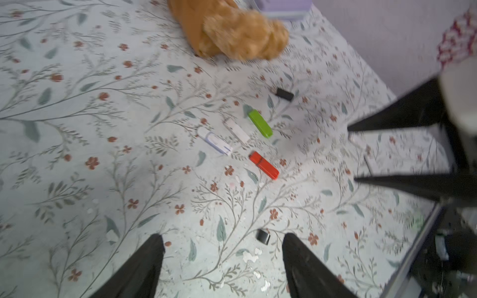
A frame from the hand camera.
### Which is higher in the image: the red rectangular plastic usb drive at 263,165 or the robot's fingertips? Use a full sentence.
The red rectangular plastic usb drive at 263,165 is higher in the image.

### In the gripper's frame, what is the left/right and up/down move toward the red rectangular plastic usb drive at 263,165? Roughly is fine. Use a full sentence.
The sideways and vertical offset from the gripper's axis to the red rectangular plastic usb drive at 263,165 is 6 cm to the right and 7 cm down.

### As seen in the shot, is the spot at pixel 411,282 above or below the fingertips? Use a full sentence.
The spot at pixel 411,282 appears below the fingertips in the shot.

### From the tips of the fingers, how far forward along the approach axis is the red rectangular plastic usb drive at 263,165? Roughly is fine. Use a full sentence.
Projected onto the approach axis, the distance from the fingertips to the red rectangular plastic usb drive at 263,165 comes to 18 cm.

